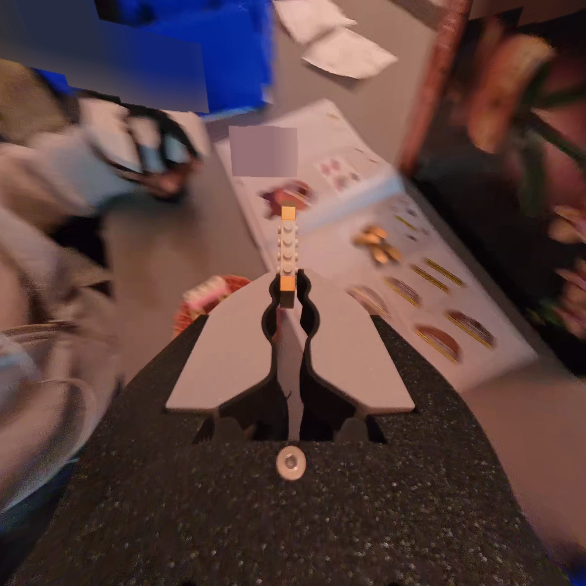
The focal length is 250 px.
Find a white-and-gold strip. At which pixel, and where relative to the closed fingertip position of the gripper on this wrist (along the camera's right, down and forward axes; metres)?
[287,250], offset (-0.001, -0.013, -0.009)

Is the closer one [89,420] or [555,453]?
[555,453]

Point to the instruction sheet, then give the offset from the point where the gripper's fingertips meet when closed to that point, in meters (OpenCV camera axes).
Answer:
(412, 285), offset (0.118, 0.003, 0.096)

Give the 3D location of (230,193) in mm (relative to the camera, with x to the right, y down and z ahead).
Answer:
(-80, -128, 317)

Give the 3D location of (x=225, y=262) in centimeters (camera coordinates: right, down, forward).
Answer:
(-7.7, -3.5, 27.9)

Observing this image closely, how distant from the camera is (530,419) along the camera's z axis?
7.35 inches

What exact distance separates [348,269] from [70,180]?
1.103 ft

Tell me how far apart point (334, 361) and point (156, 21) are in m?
0.62

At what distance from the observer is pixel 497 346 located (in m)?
0.21

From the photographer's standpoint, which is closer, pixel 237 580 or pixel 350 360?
pixel 237 580

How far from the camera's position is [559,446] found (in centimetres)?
17.8

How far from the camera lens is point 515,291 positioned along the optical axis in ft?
0.69

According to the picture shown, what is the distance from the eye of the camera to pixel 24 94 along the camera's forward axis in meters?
1.98

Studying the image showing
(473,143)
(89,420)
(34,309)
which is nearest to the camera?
(473,143)

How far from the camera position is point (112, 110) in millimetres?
205

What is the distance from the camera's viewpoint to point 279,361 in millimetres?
230

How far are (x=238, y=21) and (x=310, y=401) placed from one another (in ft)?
1.29

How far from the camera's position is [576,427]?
7.11 inches

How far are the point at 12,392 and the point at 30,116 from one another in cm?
271.5
